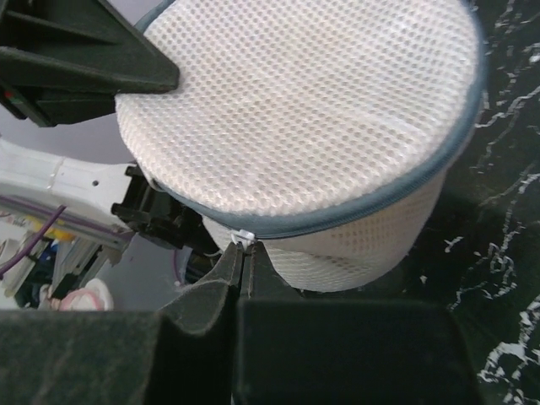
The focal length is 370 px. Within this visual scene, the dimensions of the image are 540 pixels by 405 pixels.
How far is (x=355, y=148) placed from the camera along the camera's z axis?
0.14m

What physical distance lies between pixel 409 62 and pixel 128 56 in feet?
0.41

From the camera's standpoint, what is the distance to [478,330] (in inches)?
9.59

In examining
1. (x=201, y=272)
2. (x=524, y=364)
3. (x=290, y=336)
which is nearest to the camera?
(x=290, y=336)

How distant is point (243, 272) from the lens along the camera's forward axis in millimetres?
115

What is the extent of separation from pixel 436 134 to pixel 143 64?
0.13 metres

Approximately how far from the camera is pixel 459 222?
28.3 cm

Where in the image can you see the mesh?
(303,109)

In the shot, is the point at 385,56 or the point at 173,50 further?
the point at 173,50

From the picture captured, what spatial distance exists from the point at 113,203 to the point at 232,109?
0.28 m

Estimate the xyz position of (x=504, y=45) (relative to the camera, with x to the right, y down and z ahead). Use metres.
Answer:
(0.202, -0.135, 0.316)

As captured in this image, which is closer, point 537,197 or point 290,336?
point 290,336

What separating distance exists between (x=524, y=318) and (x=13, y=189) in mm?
491

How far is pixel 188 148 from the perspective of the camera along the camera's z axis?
0.503 feet

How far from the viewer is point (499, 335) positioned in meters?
0.23

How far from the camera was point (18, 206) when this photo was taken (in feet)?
1.94

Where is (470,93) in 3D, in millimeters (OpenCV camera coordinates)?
(76, -42, 140)

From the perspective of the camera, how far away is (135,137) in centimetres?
16.0
